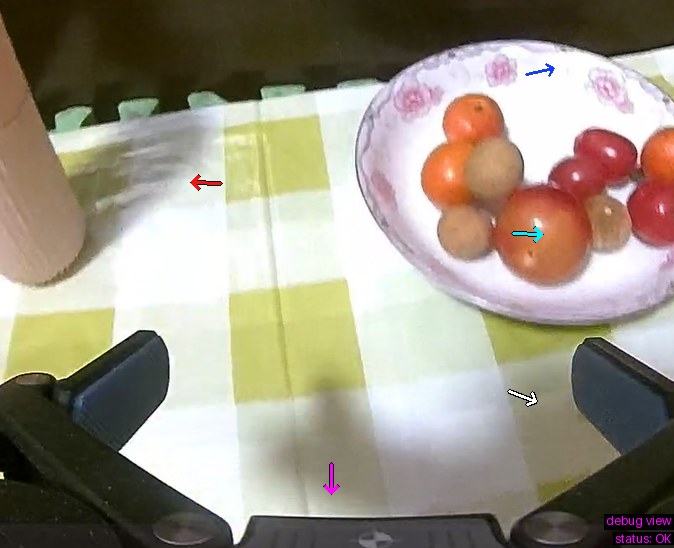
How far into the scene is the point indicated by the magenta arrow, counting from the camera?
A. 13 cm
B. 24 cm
B.
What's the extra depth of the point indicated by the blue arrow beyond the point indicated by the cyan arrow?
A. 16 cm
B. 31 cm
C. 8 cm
C.
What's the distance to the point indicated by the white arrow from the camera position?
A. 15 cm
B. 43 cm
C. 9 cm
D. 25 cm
D.
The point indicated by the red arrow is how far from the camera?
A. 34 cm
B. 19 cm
A.
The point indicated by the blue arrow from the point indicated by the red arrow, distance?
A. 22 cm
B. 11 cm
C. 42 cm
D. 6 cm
A.
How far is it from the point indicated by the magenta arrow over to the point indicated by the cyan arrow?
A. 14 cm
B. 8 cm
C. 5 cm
A.
